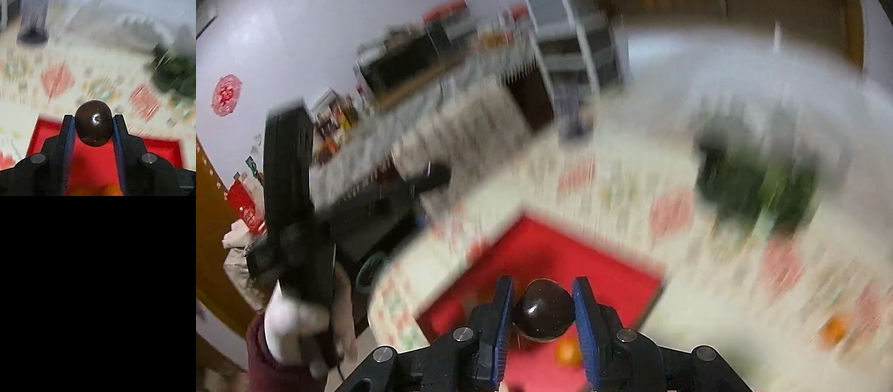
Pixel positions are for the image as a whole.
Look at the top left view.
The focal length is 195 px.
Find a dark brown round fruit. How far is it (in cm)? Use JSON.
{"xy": [94, 123], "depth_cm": 10.8}
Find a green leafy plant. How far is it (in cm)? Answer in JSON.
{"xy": [185, 74], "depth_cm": 40.1}
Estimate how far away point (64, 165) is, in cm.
8.0
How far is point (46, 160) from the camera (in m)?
0.075
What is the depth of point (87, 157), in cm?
27.0
